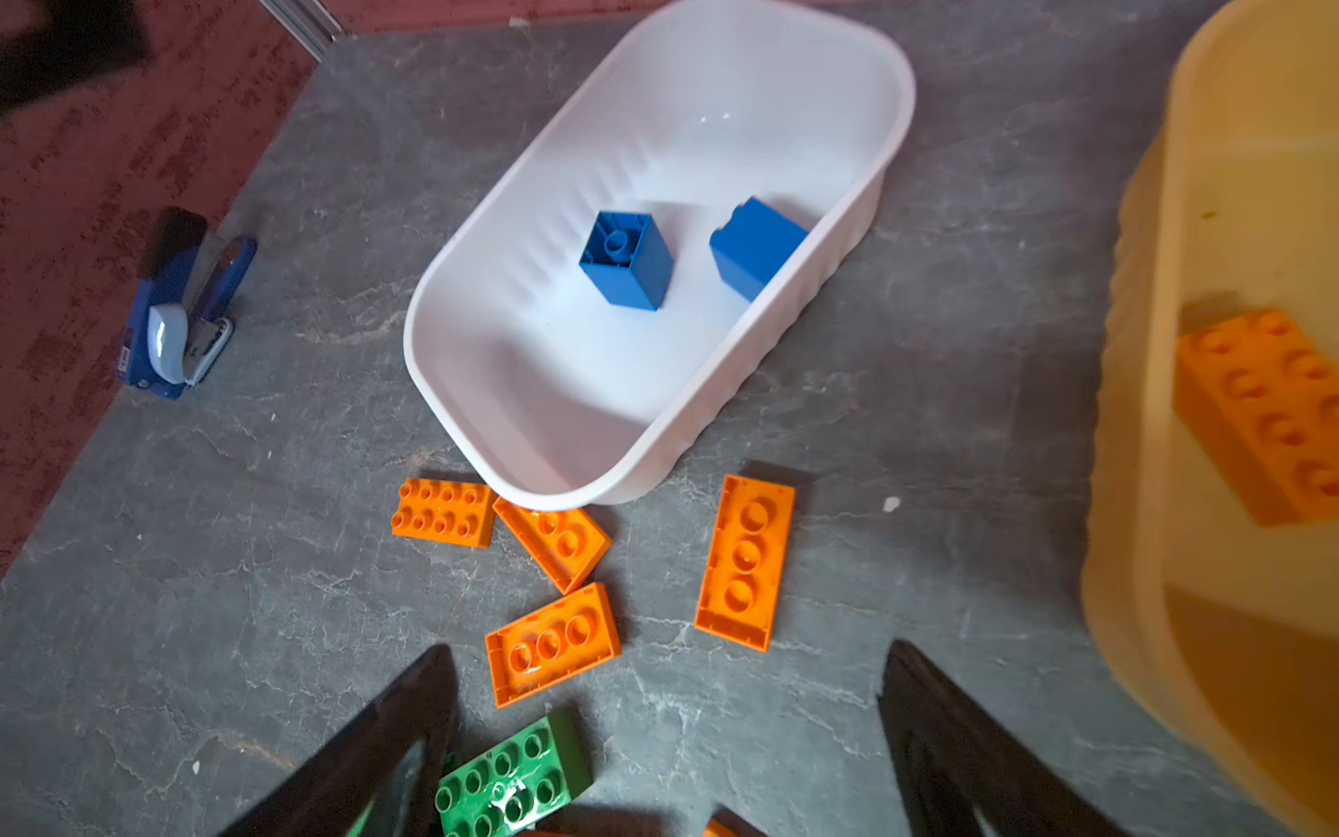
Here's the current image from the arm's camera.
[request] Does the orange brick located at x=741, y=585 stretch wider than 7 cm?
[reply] nope
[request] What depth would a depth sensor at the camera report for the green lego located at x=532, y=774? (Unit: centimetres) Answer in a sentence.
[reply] From the lens, the green lego located at x=532, y=774 is about 20.1 cm away.
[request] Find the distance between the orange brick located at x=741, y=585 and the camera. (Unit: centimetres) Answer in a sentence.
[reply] By my estimate, the orange brick located at x=741, y=585 is 20.5 cm from the camera.
